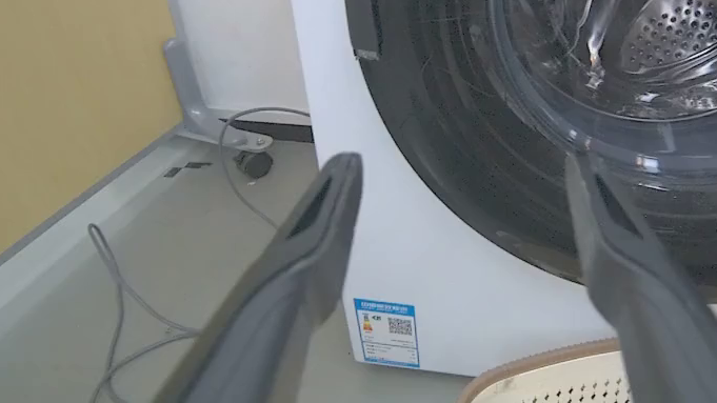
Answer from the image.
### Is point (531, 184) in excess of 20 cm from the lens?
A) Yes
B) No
A)

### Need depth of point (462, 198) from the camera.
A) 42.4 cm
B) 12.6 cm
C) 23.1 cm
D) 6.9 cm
A)

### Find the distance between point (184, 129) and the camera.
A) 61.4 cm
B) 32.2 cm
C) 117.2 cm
C)

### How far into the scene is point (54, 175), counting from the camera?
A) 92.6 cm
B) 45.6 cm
A)

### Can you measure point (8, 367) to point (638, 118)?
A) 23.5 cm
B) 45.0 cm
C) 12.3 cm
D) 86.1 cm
D)

